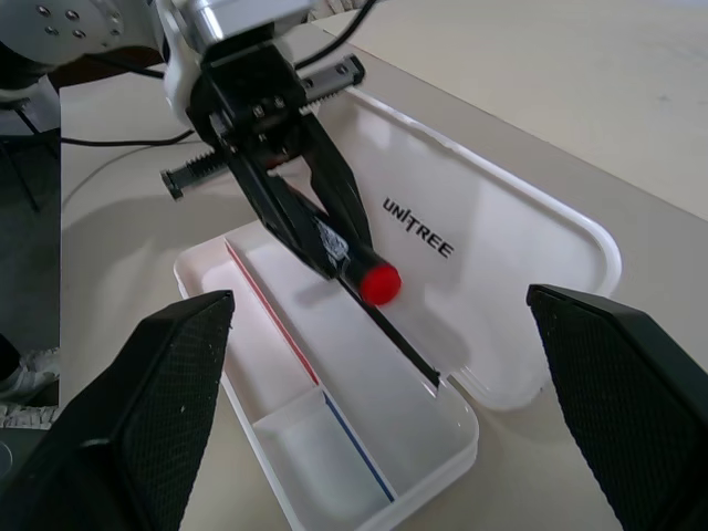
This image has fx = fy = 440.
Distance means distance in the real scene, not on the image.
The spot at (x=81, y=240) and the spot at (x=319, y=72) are 266 mm apart.
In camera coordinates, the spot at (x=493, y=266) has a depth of 182 mm.
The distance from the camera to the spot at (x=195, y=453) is 76 mm.
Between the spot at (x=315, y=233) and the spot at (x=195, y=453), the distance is 116 mm.
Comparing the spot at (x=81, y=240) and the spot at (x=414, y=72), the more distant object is the spot at (x=414, y=72).
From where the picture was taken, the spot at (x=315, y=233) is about 182 mm away.
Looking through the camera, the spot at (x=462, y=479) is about 182 mm away.
